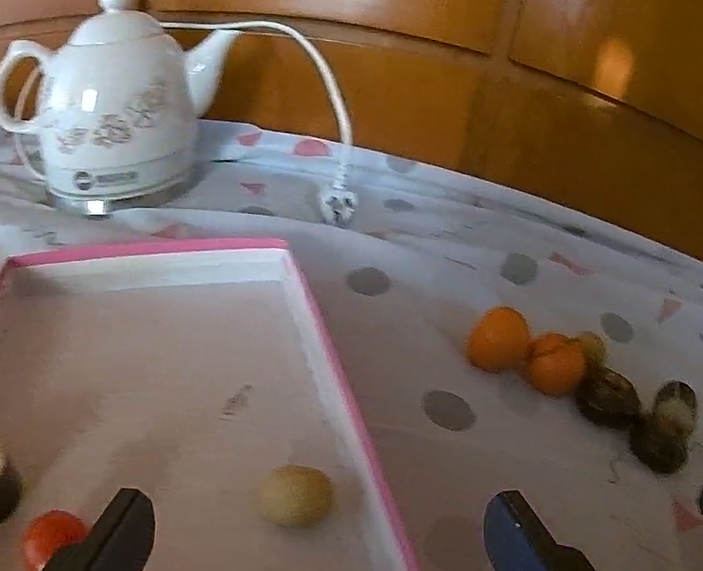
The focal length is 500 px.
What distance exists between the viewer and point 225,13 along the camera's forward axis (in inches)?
17.82

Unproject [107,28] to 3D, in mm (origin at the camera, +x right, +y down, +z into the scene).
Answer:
(-192, -219, 330)

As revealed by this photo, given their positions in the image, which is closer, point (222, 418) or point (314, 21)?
point (222, 418)

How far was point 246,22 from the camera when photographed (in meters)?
0.457

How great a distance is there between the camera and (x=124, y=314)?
10.45 inches

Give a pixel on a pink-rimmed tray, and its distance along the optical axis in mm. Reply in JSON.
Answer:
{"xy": [369, 465], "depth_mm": 179}

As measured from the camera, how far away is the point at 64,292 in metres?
0.270

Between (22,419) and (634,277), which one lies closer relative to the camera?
(22,419)

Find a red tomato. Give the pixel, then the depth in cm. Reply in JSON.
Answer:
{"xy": [48, 535], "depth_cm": 12.6}

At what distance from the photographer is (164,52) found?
357mm

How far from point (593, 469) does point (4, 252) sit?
423 mm

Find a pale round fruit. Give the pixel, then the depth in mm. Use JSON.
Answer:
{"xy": [295, 495], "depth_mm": 170}

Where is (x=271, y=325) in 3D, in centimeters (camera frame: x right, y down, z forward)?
(-4.5, 2.2, 27.8)

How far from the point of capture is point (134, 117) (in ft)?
1.140

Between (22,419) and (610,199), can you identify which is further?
(610,199)

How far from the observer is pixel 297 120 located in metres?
0.508

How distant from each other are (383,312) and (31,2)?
1.849 feet

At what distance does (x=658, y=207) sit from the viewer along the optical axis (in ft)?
1.651

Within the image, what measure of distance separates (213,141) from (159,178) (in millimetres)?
110

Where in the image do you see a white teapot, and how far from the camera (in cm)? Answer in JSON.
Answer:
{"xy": [115, 122], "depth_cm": 34.2}

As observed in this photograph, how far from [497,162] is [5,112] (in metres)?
0.498
